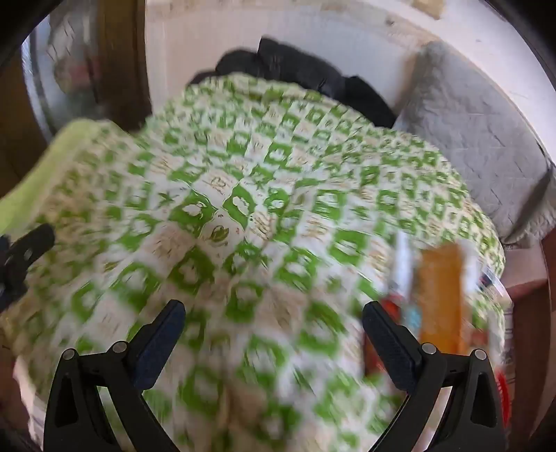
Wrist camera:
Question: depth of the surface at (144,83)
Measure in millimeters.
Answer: roughly 692 millimeters

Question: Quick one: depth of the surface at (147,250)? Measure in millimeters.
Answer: roughly 181 millimeters

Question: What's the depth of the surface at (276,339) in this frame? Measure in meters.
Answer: roughly 0.165 meters

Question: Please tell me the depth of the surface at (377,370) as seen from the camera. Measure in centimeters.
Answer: roughly 14.7 centimeters

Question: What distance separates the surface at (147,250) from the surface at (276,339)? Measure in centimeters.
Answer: roughly 14.6 centimeters

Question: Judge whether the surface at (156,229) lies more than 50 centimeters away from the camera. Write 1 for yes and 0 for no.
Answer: 0

